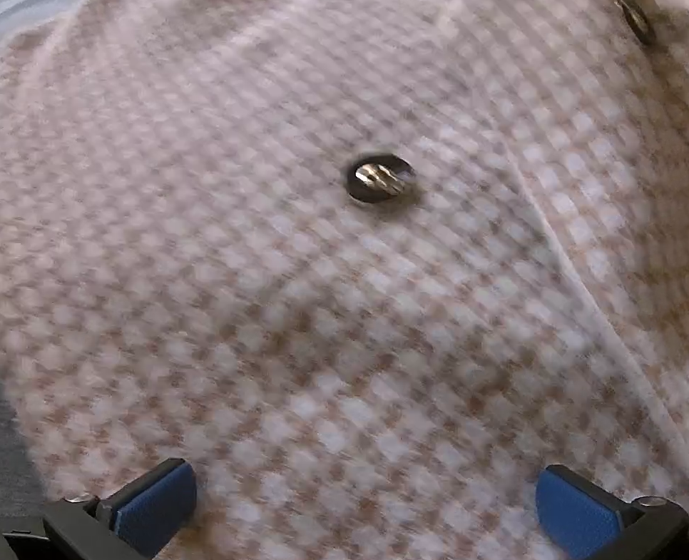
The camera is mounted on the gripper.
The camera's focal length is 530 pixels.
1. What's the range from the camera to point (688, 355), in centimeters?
16.0 cm
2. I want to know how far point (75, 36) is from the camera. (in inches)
12.5 in
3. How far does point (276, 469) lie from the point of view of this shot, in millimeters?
155 mm
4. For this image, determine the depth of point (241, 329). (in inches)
7.1 in
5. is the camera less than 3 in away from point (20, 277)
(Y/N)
N
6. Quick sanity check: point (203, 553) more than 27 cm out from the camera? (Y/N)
N
